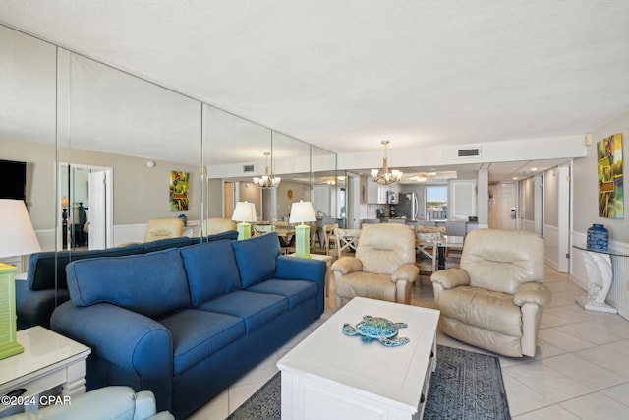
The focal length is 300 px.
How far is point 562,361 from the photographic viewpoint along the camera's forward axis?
7.77 feet

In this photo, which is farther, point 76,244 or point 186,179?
point 186,179

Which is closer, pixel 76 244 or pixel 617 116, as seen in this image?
pixel 76 244

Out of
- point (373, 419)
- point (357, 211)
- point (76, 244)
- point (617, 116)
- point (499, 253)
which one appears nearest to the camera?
point (373, 419)

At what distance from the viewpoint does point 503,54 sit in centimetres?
210

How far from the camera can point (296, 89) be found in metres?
2.75

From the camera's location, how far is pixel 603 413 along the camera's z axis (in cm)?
179

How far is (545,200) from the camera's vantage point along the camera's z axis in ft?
20.2

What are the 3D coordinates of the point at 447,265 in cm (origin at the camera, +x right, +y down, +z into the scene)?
(191, 79, 424)

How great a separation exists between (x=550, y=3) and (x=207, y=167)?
304 cm

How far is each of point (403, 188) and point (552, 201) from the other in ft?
18.8

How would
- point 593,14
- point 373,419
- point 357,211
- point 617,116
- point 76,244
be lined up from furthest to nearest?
point 357,211 → point 617,116 → point 76,244 → point 593,14 → point 373,419

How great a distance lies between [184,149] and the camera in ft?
10.1

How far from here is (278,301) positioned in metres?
2.46

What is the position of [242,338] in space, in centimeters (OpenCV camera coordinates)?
(-50, 90, 206)

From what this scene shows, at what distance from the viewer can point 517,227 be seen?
346 inches

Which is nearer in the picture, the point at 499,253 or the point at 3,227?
the point at 3,227

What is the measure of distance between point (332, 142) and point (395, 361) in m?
4.02

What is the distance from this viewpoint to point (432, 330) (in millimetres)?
1944

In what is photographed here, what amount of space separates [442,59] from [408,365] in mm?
2074

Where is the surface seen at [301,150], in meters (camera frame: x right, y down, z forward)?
(-0.23, -1.03, 5.17)

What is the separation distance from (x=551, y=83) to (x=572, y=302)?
2867mm

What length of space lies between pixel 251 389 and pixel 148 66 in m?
2.52
